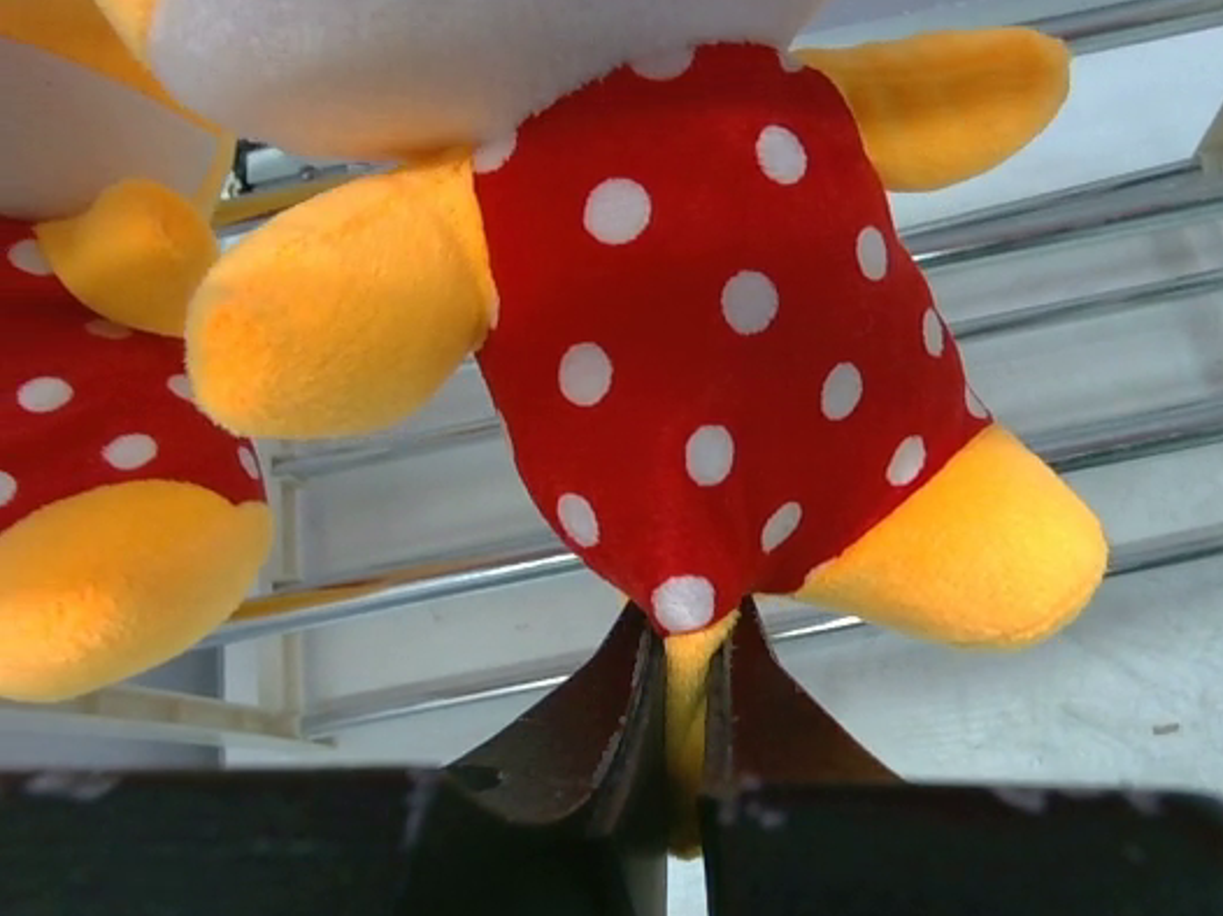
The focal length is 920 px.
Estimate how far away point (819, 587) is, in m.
0.14
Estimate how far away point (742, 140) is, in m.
0.11
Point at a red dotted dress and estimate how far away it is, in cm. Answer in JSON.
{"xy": [724, 368], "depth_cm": 11.3}
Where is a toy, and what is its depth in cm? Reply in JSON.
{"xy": [133, 519], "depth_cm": 16.2}
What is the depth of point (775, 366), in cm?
11.6
